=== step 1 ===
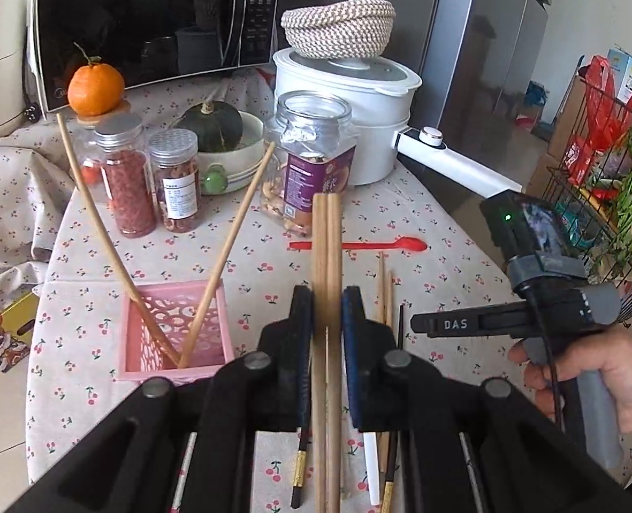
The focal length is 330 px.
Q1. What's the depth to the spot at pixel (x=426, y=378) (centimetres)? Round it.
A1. 7

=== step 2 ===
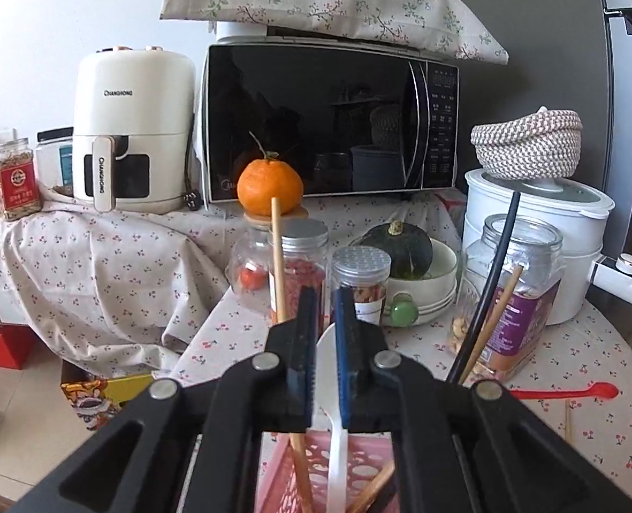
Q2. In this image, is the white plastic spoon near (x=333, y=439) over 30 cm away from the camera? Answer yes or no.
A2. No.

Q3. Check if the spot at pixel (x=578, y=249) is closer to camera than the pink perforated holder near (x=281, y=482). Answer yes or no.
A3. No.

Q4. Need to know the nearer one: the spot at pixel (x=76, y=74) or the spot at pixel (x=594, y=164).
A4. spot at pixel (x=594, y=164)

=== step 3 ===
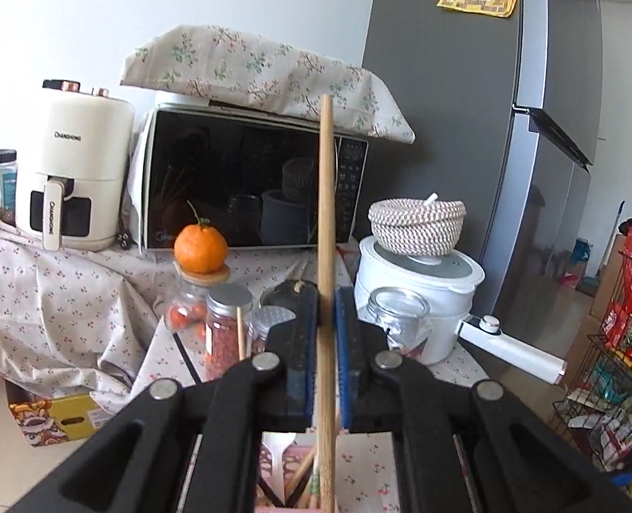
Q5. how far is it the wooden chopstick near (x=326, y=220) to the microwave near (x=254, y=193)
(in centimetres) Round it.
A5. 48

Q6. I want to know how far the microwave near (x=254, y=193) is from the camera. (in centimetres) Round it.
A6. 59

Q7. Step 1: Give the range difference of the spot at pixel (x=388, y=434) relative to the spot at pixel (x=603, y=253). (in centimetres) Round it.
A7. -13

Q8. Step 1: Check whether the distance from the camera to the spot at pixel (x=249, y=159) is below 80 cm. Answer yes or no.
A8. Yes.

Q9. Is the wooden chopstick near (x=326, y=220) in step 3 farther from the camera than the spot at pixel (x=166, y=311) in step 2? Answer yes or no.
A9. No.

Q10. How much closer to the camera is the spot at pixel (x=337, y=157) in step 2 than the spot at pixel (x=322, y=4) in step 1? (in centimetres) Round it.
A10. 10

